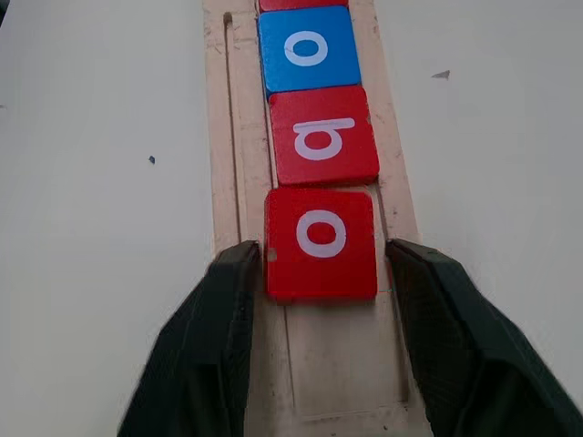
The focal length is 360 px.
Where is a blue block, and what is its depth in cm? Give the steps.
Location: (308, 47)
Opposite edges: (261, 54), (354, 43)
Apparent size = sqrt((354 - 261)**2 + (54 - 43)**2) = 94 px
Physical size ~ 2.9 cm
Depth = focal length * physical size / apparent size = 360 * 2.9 / 94 = 11.1 cm
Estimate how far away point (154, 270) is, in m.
0.112
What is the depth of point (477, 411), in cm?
6.4
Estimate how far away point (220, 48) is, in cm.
11.9
